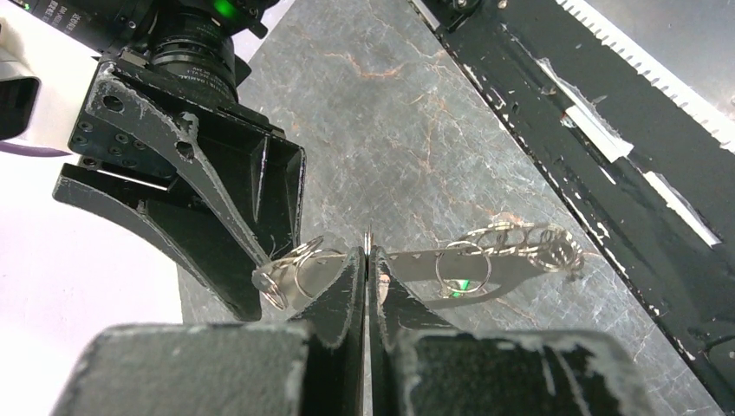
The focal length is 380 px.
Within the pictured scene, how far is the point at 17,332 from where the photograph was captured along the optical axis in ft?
1.938

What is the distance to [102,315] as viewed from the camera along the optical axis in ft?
2.257

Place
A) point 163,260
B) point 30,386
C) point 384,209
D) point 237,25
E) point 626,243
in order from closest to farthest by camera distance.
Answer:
point 237,25 < point 626,243 < point 384,209 < point 30,386 < point 163,260

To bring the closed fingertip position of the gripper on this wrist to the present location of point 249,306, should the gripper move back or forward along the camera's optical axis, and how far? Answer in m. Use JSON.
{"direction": "forward", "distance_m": 0.048}

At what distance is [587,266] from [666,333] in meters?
0.073

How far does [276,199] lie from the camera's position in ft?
0.653

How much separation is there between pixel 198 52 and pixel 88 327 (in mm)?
669

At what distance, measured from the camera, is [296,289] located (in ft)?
0.525

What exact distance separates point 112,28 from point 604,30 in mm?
405

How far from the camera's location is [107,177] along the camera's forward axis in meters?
0.190

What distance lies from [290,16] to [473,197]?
55.1 cm

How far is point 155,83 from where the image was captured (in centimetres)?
16.7

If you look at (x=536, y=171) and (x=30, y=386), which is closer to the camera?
(x=536, y=171)

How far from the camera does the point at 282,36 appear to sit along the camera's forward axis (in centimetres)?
73.2

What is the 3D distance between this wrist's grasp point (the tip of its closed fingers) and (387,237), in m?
0.325

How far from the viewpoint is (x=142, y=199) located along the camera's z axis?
0.194 m

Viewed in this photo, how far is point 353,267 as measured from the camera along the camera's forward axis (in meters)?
0.122

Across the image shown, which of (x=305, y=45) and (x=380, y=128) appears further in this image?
(x=305, y=45)

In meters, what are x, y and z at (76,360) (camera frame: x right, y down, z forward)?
(-0.498, 0.253, 0.622)

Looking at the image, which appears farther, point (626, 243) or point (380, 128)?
point (380, 128)

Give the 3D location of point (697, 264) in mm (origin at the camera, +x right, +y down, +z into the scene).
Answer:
(247, 42, 283)

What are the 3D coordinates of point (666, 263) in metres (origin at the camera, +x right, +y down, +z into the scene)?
(0.234, 0.043, 0.295)

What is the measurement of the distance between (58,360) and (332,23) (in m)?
0.717

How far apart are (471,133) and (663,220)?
0.202m

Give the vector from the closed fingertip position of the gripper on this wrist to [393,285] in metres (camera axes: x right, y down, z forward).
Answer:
(0.008, 0.003, -0.044)

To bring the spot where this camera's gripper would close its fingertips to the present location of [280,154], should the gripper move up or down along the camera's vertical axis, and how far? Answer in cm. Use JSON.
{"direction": "up", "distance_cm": 4.9}

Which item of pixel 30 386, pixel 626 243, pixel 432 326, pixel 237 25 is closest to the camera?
pixel 432 326
